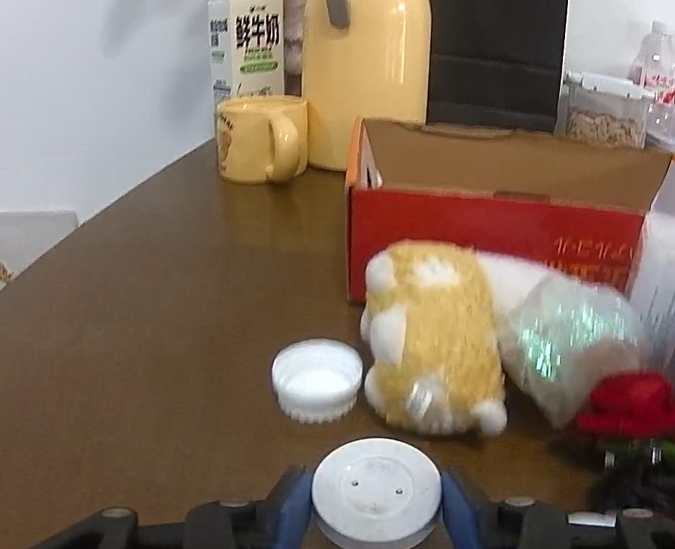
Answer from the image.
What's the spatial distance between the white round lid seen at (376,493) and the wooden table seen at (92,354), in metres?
0.207 metres

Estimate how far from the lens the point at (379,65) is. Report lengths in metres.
0.526 metres

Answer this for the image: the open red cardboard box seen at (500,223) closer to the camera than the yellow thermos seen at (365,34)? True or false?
true

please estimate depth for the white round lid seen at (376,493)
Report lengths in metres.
0.136 metres

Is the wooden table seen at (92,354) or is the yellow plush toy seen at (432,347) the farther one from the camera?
the wooden table

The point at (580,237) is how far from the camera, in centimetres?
28.9 centimetres

